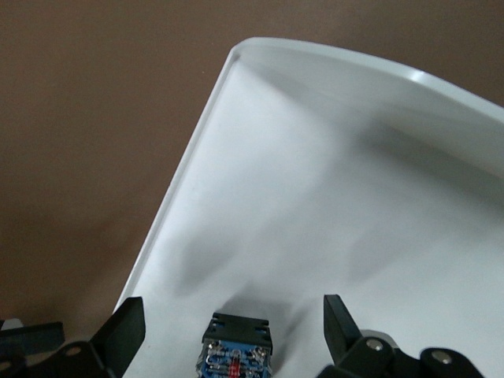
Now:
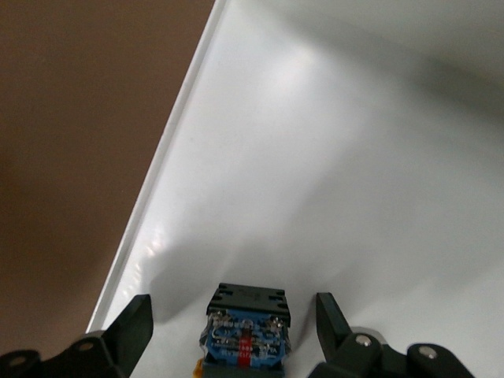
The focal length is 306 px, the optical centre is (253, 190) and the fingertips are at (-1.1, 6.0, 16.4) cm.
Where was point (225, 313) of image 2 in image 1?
[218, 343]
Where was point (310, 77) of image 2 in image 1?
[289, 134]
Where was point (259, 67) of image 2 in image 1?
[249, 125]
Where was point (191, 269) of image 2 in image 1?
[188, 300]
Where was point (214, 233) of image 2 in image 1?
[209, 270]
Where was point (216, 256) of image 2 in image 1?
[210, 290]
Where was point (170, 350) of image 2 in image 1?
[168, 371]
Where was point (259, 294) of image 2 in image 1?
[247, 326]
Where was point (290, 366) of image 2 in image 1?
out of view
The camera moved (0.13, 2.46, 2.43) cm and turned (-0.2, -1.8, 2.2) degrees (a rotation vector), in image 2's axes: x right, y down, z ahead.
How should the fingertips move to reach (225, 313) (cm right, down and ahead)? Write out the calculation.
Same point in image 1: (218, 343)
Lens distortion: small
Without the rotation = (218, 343) rotated by (0.2, 1.8, -2.2) degrees = (234, 342)
Parallax in y = 342 − 313 = 29 px
Pixels from centre = 342 − 190 = 152 px
Depth = (focal length × move down − pixels from centre × move ahead) ÷ parallax = (306 × 2.46 − 152 × 2.43) ÷ 29 = (752.76 − 369.36) ÷ 29 = 383.4 ÷ 29 = 13.2 cm
Right of the camera = (x − centre x) × depth ÷ focal length = (225 − 253) × 13.2 ÷ 306 = -1.2 cm
Down from the camera = (y − centre y) × depth ÷ focal length = (313 − 190) × 13.2 ÷ 306 = 5.3 cm
From the fingertips = (right, down, depth) − fingertips = (-1.2, 5.3, 13.2) − (-1.1, 6.0, 16.4) = (-0.1, -0.7, -3.2) cm
Between the fingers? maybe
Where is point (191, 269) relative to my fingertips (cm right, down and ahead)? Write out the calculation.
Same point in image 1: (188, 300)
Lens distortion: small
Without the rotation = (188, 300) rotated by (0.2, 1.8, -2.2) degrees = (202, 300)
Parallax in y = 300 − 269 = 31 px
Pixels from centre = 300 − 190 = 110 px
Depth = (focal length × move down − pixels from centre × move ahead) ÷ parallax = (306 × 2.46 − 110 × 2.43) ÷ 31 = (752.76 − 267.3) ÷ 31 = 485.46 ÷ 31 = 15.7 cm
Right of the camera = (x − centre x) × depth ÷ focal length = (191 − 253) × 15.7 ÷ 306 = -3.2 cm
Down from the camera = (y − centre y) × depth ÷ focal length = (269 − 190) × 15.7 ÷ 306 = 4.1 cm
From the fingertips = (right, down, depth) − fingertips = (-3.2, 4.1, 15.7) − (-1.1, 6.0, 16.4) = (-2.1, -1.9, -0.7) cm
Between the fingers? no
